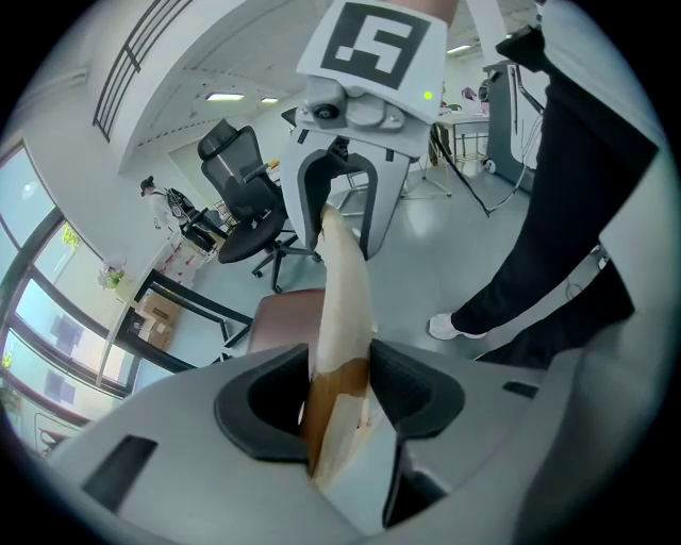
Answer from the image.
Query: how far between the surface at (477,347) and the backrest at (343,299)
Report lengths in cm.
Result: about 76.3 cm
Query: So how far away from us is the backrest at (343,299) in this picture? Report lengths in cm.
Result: about 9.8 cm
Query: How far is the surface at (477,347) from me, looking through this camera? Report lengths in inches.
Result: about 19.8 in
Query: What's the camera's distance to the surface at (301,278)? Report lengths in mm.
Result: about 1136 mm
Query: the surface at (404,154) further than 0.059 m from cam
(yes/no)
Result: yes
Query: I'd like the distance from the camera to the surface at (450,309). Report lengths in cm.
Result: about 64.2 cm
